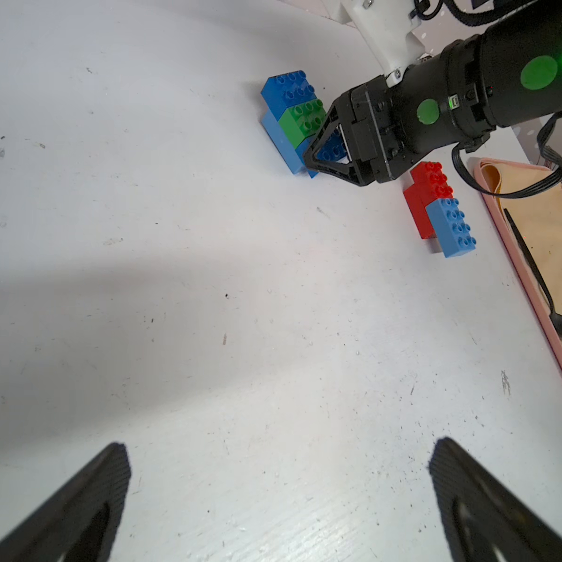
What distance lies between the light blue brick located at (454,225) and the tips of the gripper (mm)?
Straight-line range from the fingertips to the light blue brick located at (454,225): 346 mm.
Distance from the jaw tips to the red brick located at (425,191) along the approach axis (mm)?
The approach depth from the fingertips to the red brick located at (425,191) is about 318 mm.
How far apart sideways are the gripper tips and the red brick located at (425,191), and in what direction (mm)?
Seen from the wrist camera, the red brick located at (425,191) is offset from the fingertips by 178 mm right.
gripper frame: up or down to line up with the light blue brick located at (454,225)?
For pointing at the light blue brick located at (454,225), the required vertical shift in the gripper's frame is down.
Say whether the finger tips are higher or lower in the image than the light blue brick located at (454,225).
The finger tips are lower in the image.
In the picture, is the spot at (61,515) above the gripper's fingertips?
No.
